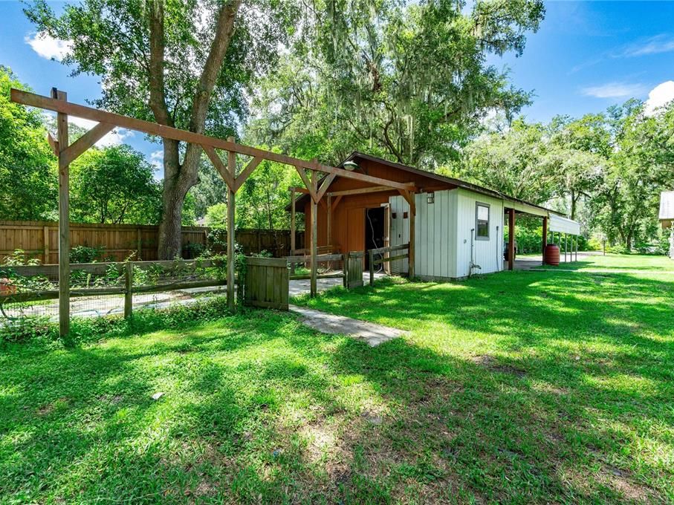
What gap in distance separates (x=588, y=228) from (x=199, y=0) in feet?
151

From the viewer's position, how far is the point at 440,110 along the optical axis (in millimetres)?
16674

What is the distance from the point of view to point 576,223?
17.9 m

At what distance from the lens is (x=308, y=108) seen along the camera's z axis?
18769mm

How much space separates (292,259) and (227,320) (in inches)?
96.7

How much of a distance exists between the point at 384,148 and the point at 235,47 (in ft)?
33.5

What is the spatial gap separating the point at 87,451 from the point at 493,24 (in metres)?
19.5

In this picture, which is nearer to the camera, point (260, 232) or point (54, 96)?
point (54, 96)

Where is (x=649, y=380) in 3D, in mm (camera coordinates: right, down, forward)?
(2796, 1153, 3133)

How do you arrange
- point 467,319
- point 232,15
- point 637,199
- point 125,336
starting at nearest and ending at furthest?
point 125,336, point 467,319, point 232,15, point 637,199

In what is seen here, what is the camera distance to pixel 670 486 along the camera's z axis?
182cm

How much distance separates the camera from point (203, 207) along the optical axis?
40.5 m

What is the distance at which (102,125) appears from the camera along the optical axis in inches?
158

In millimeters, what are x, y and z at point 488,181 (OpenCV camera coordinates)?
(10402, -4901, 23490)

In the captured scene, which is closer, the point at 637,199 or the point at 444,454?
the point at 444,454

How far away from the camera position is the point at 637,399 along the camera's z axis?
9.10ft

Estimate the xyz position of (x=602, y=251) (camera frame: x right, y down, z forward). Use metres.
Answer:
(23.34, -0.10, 30.57)

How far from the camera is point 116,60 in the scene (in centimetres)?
1006

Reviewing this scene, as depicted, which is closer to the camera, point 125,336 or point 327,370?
point 327,370

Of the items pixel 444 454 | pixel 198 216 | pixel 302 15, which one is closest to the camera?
pixel 444 454

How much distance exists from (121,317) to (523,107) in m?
19.6

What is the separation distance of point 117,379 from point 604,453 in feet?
12.1

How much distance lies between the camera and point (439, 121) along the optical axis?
17.3m
